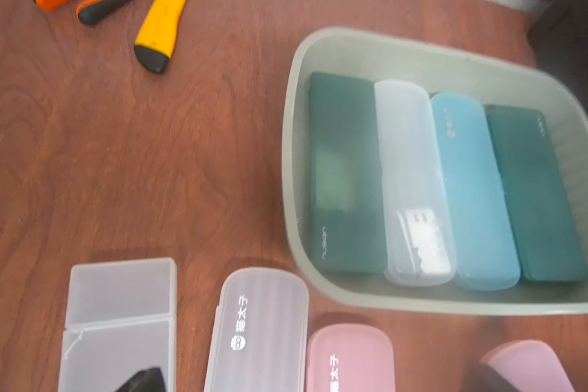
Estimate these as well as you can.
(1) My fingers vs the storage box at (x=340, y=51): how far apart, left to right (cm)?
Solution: The arm's lateral step to align the jaws with the storage box at (x=340, y=51) is 2.5 centimetres to the right.
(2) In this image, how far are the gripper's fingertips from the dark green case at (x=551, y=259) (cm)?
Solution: From the end effector fingertips to the dark green case at (x=551, y=259) it is 34.0 centimetres.
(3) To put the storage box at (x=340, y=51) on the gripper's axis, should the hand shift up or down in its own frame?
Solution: To aim directly at the storage box at (x=340, y=51), the end effector must shift, in its own frame, up.
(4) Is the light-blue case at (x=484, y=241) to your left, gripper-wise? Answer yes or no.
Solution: No.
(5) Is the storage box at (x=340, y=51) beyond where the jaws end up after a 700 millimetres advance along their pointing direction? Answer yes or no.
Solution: No.
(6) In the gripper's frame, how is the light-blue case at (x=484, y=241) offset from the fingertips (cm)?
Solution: In the end effector's own frame, reaching the light-blue case at (x=484, y=241) takes a move of 17.3 centimetres to the right, 10.4 centimetres down and 21.3 centimetres forward.
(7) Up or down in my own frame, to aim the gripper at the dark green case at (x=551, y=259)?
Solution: For pointing at the dark green case at (x=551, y=259), the required vertical shift in the tool frame is down.
